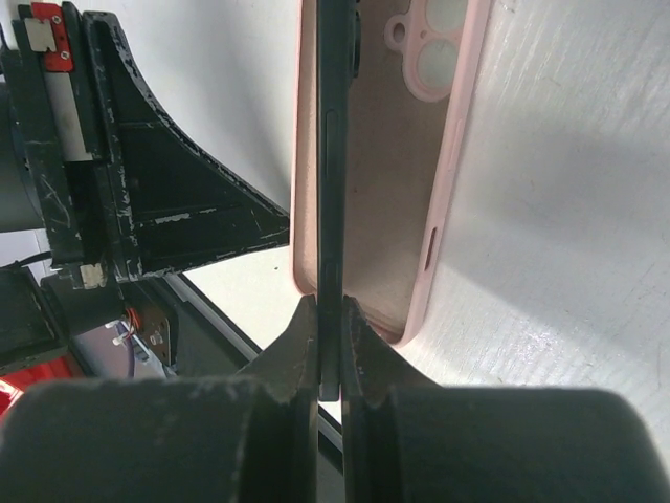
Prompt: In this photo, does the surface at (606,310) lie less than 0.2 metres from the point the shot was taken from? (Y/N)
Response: Y.

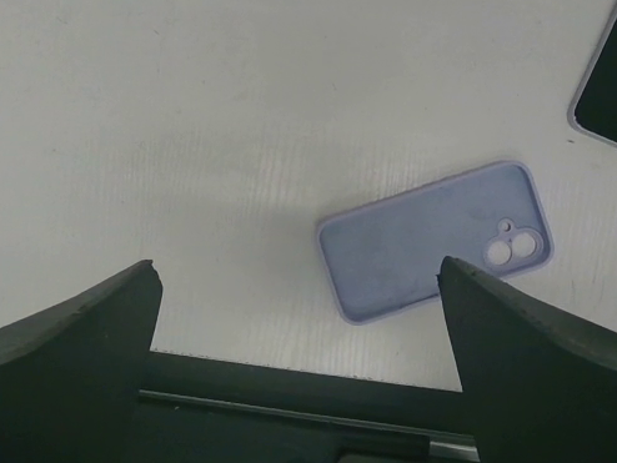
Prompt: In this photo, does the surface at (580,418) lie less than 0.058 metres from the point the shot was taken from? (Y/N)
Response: N.

